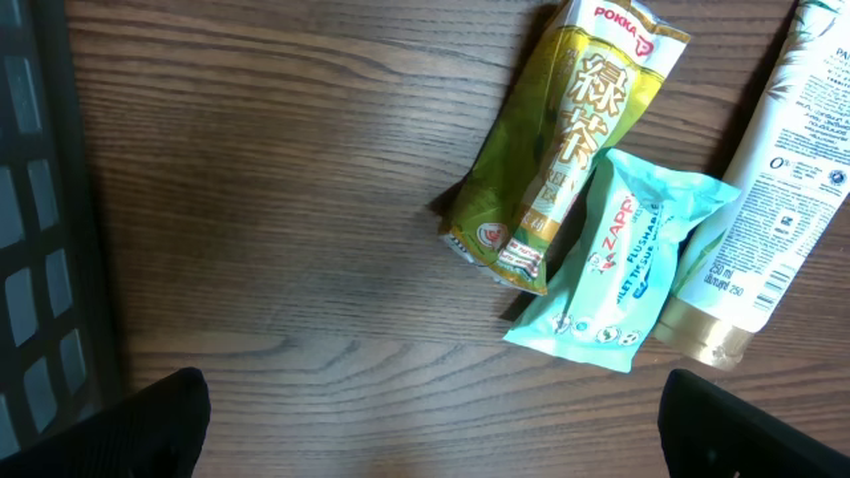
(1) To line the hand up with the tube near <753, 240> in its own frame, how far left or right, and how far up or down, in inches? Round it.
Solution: 7 right, then 1 down
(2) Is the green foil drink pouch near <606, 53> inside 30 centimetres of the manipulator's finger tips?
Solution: yes
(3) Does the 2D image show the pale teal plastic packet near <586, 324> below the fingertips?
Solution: no
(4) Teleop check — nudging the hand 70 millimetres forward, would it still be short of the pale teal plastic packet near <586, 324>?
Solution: yes
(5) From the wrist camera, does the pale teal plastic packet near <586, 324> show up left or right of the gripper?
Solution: right
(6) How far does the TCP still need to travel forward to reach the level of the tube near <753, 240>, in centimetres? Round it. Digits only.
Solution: 12
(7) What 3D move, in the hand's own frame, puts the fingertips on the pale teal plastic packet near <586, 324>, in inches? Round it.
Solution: 3 right, then 3 down, then 5 forward
